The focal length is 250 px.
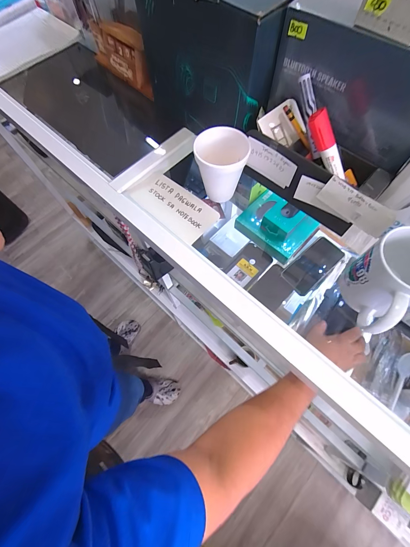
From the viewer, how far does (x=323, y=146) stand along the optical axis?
30.2 cm

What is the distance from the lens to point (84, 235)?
1540 millimetres

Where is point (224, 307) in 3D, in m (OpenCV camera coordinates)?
(0.028, 0.048, 0.353)

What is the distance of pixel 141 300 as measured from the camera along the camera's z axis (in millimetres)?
1420

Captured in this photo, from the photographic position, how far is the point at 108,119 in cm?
80.9

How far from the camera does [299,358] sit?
1.045 feet

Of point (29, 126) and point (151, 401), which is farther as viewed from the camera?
point (151, 401)

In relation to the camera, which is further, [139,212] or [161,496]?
[139,212]

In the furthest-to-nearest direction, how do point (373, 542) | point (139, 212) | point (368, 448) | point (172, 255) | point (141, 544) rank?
point (373, 542)
point (368, 448)
point (139, 212)
point (172, 255)
point (141, 544)

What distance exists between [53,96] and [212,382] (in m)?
1.322

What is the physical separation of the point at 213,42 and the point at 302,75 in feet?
0.411

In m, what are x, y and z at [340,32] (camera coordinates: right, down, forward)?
(0.141, -0.252, 0.260)

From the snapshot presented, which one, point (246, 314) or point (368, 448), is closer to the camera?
point (246, 314)

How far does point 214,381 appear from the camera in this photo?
1.245 meters

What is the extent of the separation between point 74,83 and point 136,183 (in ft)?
1.967

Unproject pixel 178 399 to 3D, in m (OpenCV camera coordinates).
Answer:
(-0.132, 0.621, 1.224)

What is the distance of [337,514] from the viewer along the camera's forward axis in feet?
3.464

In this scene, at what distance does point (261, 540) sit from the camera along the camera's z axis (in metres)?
1.015

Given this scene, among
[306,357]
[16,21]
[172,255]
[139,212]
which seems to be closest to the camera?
[306,357]

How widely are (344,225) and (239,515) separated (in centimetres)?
126.6

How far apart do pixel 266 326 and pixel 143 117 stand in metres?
0.588

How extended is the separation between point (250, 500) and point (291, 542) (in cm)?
23.2

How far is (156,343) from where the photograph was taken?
1329 millimetres
